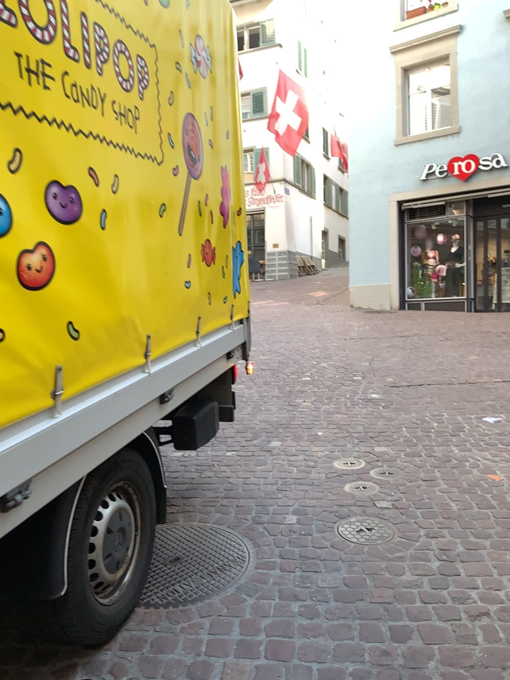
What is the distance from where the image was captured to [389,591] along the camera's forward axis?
7.49ft

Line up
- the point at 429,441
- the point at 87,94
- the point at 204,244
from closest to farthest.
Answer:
the point at 87,94, the point at 204,244, the point at 429,441

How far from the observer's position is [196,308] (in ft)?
9.02

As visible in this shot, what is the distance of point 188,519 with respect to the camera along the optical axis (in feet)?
9.86

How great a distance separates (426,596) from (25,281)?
188 centimetres

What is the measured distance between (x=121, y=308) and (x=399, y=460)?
242cm

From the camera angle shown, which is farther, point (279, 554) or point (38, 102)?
point (279, 554)

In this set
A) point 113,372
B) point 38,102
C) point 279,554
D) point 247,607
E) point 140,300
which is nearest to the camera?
point 38,102

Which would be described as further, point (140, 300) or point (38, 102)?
point (140, 300)

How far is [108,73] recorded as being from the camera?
1826 mm

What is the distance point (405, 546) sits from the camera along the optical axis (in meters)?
2.62

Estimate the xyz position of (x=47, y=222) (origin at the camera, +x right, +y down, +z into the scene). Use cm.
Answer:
(-55, -31, 150)

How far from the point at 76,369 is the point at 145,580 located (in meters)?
1.17

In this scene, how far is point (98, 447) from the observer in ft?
6.03

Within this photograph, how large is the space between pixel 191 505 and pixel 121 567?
3.33 feet

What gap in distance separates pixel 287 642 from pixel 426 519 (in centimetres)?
115

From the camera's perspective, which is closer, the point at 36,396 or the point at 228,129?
the point at 36,396

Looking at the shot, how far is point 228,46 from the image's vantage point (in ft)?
9.78

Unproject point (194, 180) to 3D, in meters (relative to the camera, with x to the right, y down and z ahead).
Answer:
(-0.28, -0.73, 2.62)

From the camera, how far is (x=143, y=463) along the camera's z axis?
2.36 m

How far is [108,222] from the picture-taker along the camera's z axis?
1819mm

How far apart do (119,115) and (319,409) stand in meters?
3.46

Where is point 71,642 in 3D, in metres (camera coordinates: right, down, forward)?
(-0.65, 1.07, 2.03)
